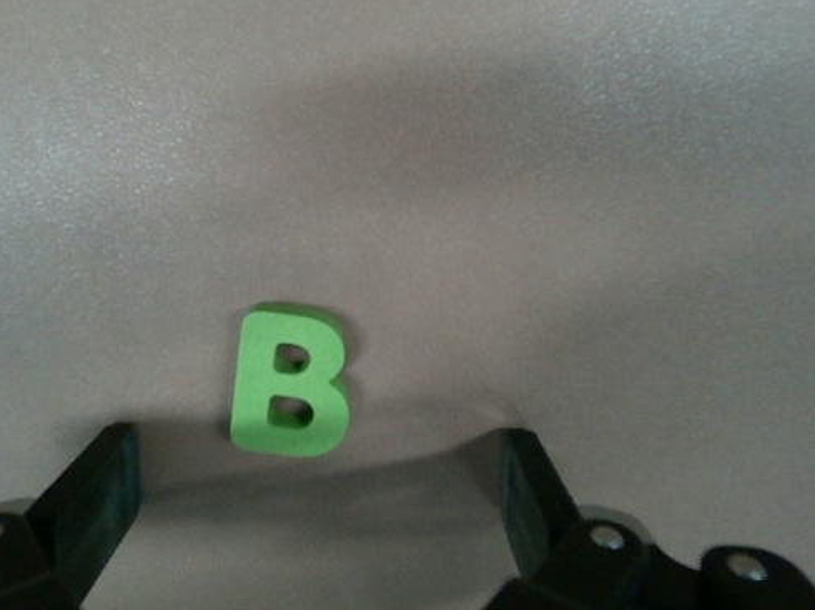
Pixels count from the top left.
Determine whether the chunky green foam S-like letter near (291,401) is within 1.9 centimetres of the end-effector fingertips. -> no
